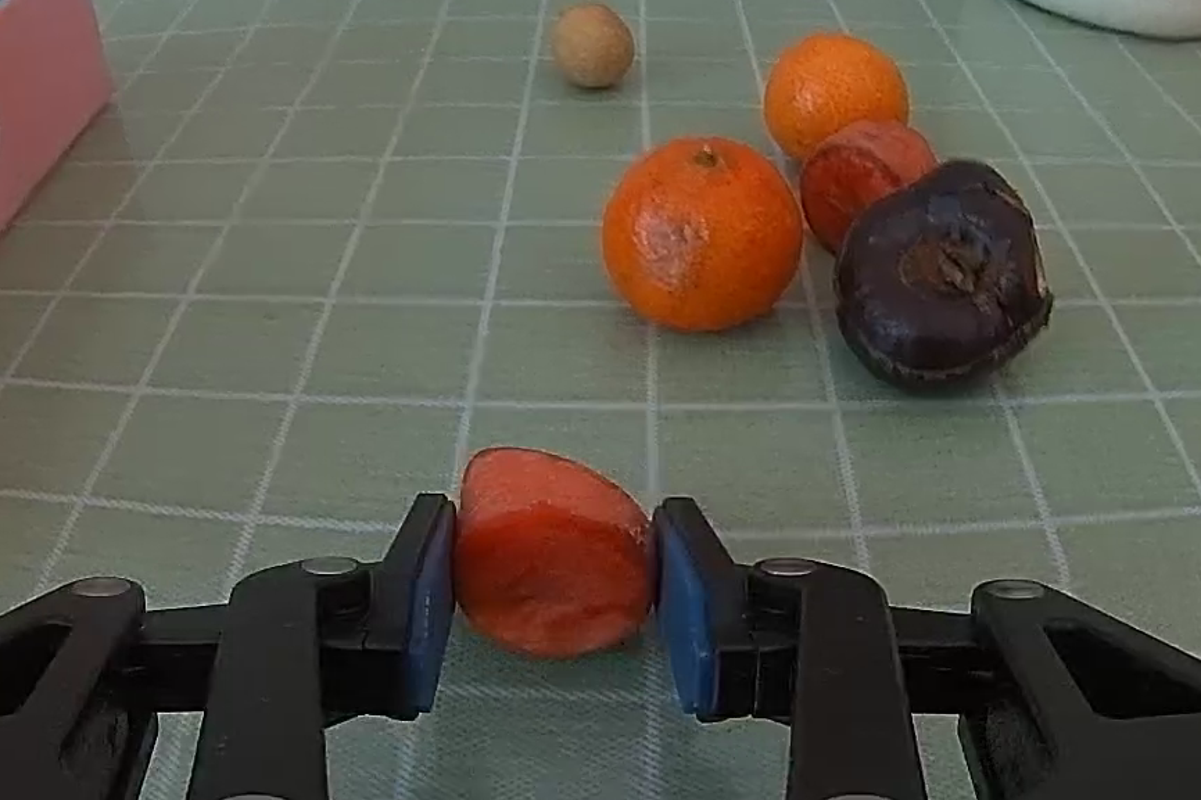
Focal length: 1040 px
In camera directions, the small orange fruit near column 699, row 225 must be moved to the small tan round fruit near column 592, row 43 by 17 millimetres to the left, 60 millimetres up and 106 millimetres forward.
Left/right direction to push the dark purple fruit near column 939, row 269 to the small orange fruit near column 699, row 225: left.
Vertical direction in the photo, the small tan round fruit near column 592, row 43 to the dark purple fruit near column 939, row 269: down.
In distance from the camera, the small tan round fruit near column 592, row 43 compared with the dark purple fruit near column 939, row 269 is farther.
